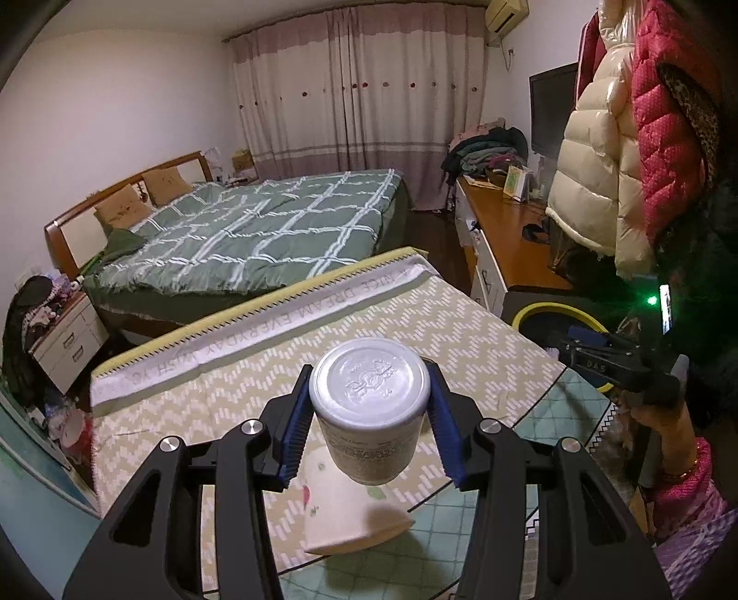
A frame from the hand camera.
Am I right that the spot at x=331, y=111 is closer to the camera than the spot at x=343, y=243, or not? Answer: nope
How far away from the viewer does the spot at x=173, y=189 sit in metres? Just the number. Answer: 1.97
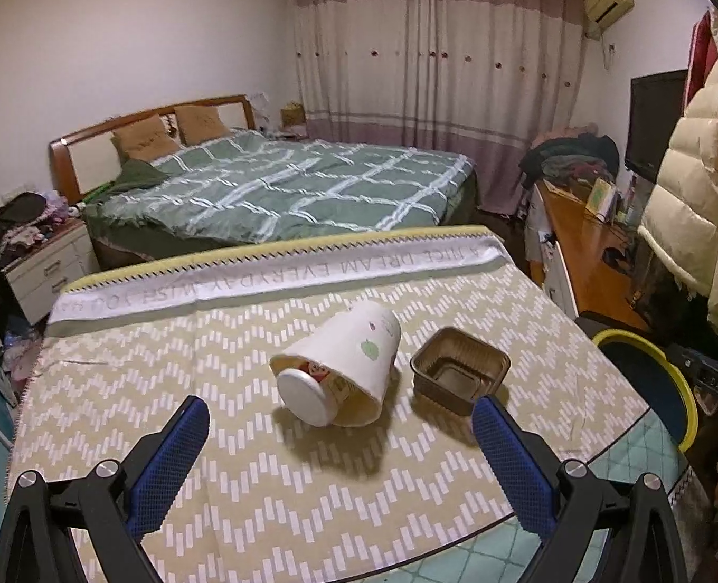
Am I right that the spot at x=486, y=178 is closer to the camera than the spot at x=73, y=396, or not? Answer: nope
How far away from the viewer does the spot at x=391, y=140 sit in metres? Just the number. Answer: 2.98
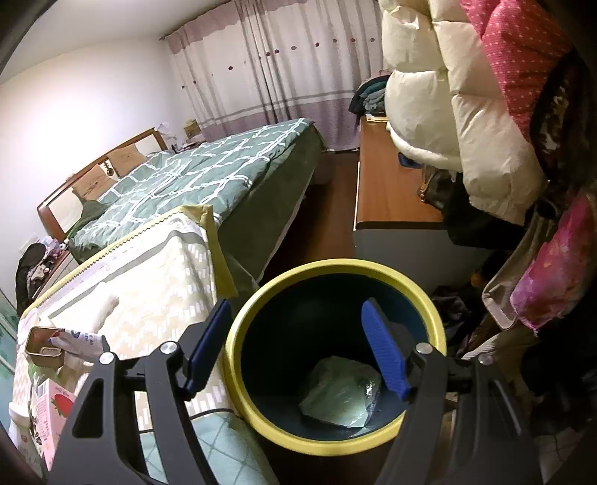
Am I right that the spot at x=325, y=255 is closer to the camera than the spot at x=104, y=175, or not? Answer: yep
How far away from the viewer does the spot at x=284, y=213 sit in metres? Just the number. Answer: 1.23
